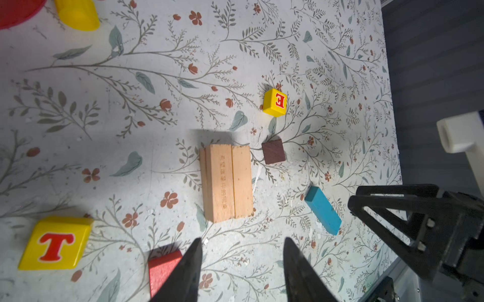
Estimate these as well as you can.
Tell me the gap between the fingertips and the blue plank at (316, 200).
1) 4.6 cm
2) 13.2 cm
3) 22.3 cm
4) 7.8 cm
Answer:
3
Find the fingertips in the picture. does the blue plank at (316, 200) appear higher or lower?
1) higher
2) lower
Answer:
1
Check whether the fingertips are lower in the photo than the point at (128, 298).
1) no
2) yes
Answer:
1
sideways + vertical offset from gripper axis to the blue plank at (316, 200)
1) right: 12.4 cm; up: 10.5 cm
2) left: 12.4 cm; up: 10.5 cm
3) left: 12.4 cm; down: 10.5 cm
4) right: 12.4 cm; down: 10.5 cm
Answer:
4
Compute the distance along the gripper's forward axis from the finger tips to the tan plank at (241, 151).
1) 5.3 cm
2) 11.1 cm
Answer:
2
